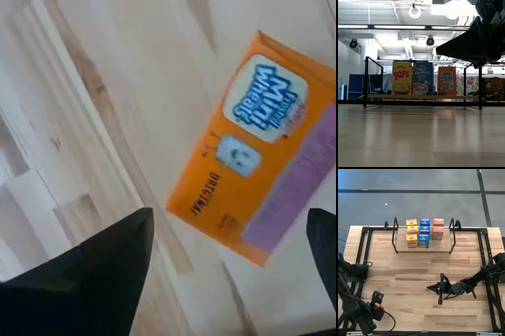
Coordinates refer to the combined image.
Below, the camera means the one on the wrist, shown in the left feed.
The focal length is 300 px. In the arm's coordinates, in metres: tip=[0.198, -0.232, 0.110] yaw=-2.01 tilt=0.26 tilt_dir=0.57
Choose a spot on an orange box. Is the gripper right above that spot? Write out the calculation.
Orange box: pixel (271, 144)
Going straight down, the gripper lands at: (235, 223)
Offset right in the picture: about 0.012 m
Offset up in the picture: about 0.029 m
Picture right, in the arm's axes = (cos(yaw), sin(yaw)) = (cos(-2.01), sin(-2.01)) = (-0.425, -0.905)
Picture up, in the arm's axes = (-sin(yaw), cos(yaw)) = (0.905, -0.425)
Move = offset right * picture right + offset up * picture up = 0.012 * (-0.425, -0.905) + 0.029 * (0.905, -0.425) = (0.021, -0.023) m
Goal = tip + move = (0.198, -0.232) + (0.021, -0.023) = (0.219, -0.255) m
Length of the move = sqrt(0.021^2 + (-0.023)^2) = 0.031 m
Lined up (within 0.02 m)? 0.031 >= 0.02, so no
